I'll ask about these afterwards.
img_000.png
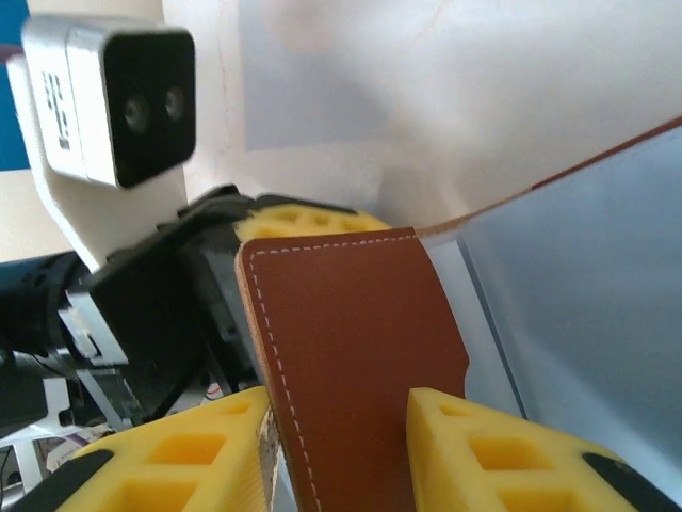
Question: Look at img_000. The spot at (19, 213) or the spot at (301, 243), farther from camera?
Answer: the spot at (19, 213)

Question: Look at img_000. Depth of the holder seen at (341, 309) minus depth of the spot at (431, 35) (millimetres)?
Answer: -30 mm

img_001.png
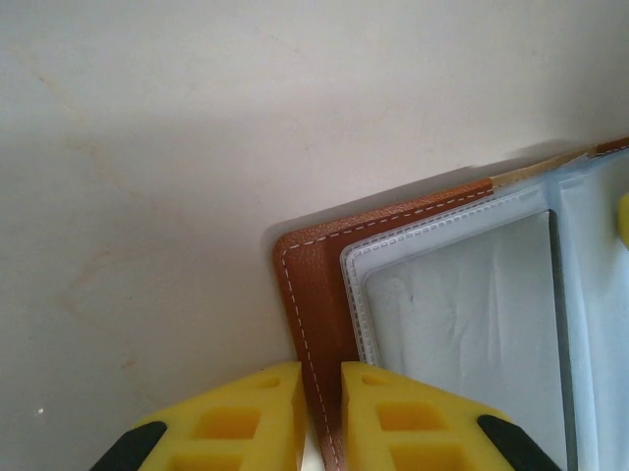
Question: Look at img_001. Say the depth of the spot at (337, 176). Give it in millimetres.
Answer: 87 mm

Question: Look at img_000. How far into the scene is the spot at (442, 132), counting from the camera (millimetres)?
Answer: 135 mm

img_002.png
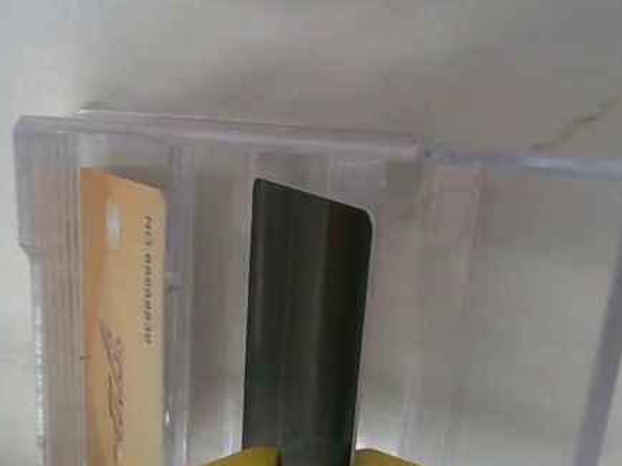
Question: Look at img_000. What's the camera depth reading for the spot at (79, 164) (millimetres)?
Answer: 116 mm

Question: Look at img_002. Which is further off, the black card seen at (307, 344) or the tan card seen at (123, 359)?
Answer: the tan card

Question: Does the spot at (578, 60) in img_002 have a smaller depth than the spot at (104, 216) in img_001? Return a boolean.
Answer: false

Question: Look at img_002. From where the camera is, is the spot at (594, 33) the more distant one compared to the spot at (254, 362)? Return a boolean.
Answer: true

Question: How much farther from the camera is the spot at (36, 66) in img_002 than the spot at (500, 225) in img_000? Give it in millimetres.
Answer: 24 mm

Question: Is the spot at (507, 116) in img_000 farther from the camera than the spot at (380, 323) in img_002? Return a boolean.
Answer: false

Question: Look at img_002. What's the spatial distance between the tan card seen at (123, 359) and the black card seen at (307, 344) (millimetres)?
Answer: 50 mm

